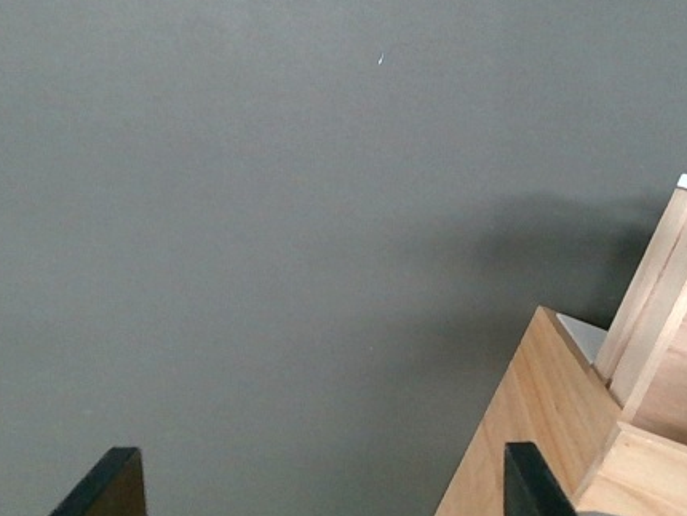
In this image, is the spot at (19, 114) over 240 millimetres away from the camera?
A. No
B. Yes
B. Yes
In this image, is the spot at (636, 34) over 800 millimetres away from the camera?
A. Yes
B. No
B. No
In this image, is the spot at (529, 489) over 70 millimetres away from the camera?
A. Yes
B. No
A. Yes
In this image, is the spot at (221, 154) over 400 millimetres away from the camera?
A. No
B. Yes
B. Yes
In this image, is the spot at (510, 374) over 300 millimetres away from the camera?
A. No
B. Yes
B. Yes
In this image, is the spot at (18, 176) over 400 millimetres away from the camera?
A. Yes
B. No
A. Yes
